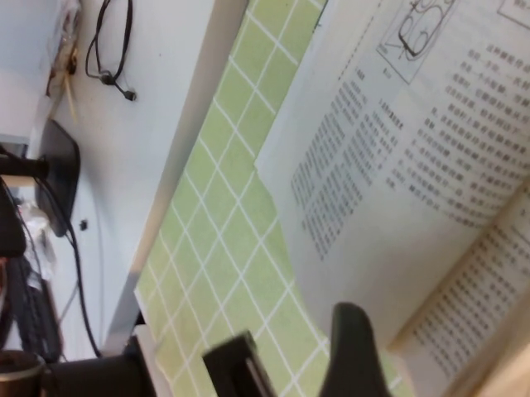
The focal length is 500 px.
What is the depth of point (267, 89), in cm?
41.9
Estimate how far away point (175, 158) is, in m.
0.514
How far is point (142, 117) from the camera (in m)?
0.567
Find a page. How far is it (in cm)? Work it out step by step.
Pixel: (468, 310)
Endpoints: (452, 276), (507, 317)
Size in pixels = √((507 − 452)² + (317 − 276)²) = 69 px
Actual size ≈ 3.1 cm
Depth = focal length × actual size / size in pixels = 500 × 3.1 / 69 = 22.5 cm
